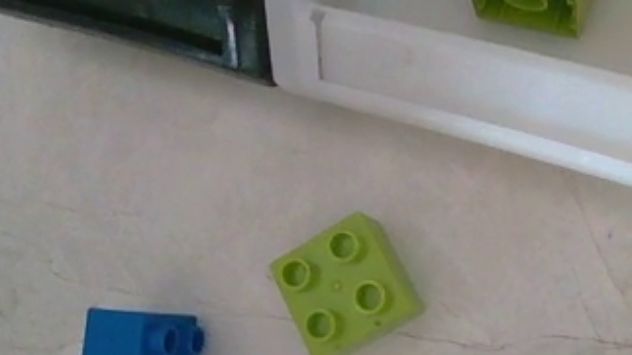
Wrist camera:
**Question:** Using clock directions with 12 straight ahead, is the white container @ [487, 81] nearer 9 o'clock or 3 o'clock for someone behind the camera facing the same way?
A: 9 o'clock
B: 3 o'clock
**Answer:** B

**Question:** Would the white container @ [487, 81] be cut away before the middle if you cropped the photo bit by bit from its left side?
A: no
B: yes
**Answer:** A

